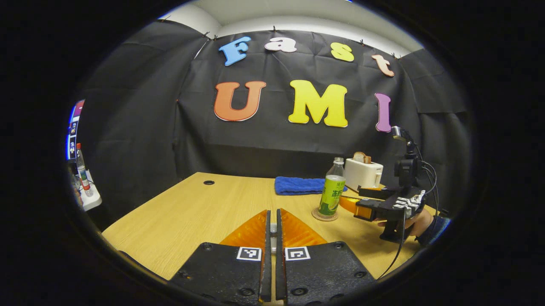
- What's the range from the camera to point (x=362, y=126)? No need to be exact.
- 69 cm
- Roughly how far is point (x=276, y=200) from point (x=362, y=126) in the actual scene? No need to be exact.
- 71 cm
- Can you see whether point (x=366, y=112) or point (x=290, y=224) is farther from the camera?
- point (x=366, y=112)
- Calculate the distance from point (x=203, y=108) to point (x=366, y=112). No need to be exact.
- 104 cm
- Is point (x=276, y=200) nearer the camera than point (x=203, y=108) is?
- yep
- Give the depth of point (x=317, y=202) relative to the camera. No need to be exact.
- 48 cm
